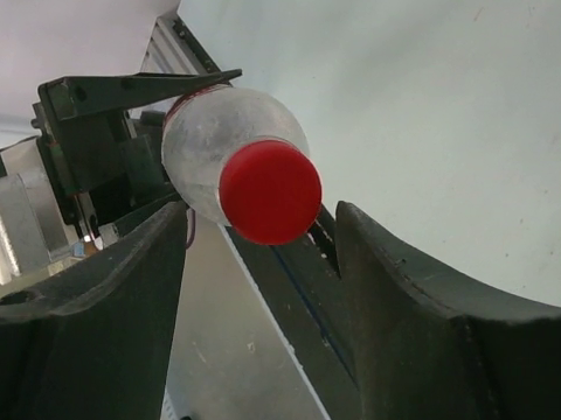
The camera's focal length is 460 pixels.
1. Does the red cap surpass 5.3 centimeters in width?
a) No b) Yes
a
2. What's the distance to the bottle at [208, 133] from the camera position?
a) 12.1 centimeters b) 20.4 centimeters
b
3. What's the distance to the red cap from the camera position?
a) 22.0 centimeters b) 13.9 centimeters
b
